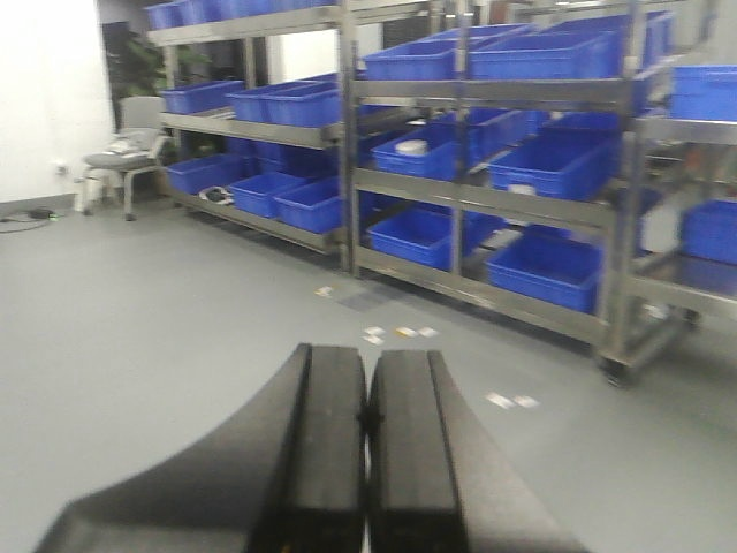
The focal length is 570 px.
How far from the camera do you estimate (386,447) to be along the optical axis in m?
0.08

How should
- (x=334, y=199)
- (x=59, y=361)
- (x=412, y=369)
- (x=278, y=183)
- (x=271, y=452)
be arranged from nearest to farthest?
(x=271, y=452) < (x=412, y=369) < (x=59, y=361) < (x=334, y=199) < (x=278, y=183)

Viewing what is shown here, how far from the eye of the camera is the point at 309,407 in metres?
0.10

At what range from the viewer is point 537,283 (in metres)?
2.10

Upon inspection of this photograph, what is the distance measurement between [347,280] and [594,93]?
1438mm

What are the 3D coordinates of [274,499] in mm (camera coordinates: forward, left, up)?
(71, 10, -30)

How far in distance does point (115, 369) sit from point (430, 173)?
4.734 ft

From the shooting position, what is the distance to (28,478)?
61.26 inches

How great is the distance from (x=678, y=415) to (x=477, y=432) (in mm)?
1912

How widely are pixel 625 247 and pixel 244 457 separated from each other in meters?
1.94

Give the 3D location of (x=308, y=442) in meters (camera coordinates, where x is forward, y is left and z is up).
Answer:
(0.087, 0.007, -0.029)

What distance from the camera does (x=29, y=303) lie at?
9.070 feet

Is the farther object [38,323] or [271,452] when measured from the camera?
[38,323]

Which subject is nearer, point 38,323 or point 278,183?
point 38,323

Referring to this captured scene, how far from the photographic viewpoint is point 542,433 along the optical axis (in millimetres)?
1649

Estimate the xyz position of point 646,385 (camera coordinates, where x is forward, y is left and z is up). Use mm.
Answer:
(1850, -938, -429)

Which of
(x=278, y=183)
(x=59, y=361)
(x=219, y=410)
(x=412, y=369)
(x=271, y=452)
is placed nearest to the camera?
(x=271, y=452)

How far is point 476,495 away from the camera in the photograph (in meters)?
0.07

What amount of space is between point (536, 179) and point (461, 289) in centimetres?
57.0

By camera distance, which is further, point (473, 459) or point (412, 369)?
point (412, 369)

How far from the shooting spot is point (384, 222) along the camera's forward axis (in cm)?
270.3

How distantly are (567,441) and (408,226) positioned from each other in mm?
1383

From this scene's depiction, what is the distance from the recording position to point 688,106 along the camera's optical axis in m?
1.66
